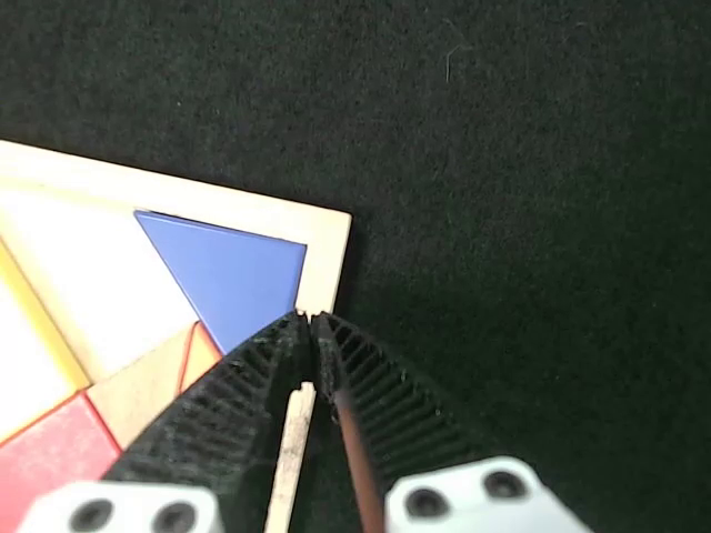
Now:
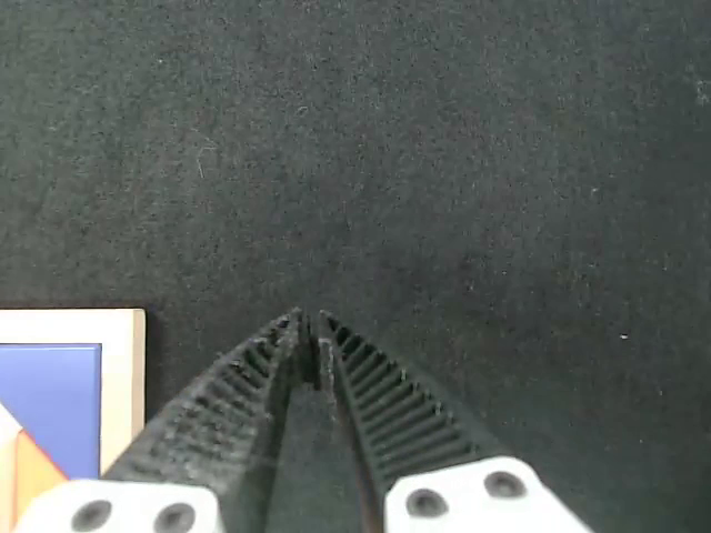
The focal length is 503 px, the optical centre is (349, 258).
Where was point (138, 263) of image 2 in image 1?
[352, 164]
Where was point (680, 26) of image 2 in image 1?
out of view
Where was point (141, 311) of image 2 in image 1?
[348, 217]
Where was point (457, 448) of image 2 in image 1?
on the gripper
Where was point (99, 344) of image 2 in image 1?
[305, 245]
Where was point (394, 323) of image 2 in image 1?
[630, 299]
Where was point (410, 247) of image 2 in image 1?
[669, 217]
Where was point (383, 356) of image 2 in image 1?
on the gripper
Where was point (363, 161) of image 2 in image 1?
[638, 105]
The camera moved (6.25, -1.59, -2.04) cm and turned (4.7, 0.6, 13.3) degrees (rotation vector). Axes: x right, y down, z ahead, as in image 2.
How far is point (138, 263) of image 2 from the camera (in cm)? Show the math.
In image 1: (352, 164)
Lens distortion: small
Without the rotation = (352, 164) rotated by (-4.7, -0.6, -13.3) degrees = (330, 208)
Parallax in x = 330 - 138 = 192 px
Pixels from centre = 330 - 349 = -19 px
Depth = (focal length * move right - pixels from centre * move ahead) / parallax = (503 * 6.25 - (-19) * (-2.04)) / 192 = (3143.75 - 38.76) / 192 = 3104.99 / 192 = 16.2 cm
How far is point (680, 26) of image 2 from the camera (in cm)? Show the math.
In image 1: out of view, so can't triangulate
Depth by eye: about 16.4 cm
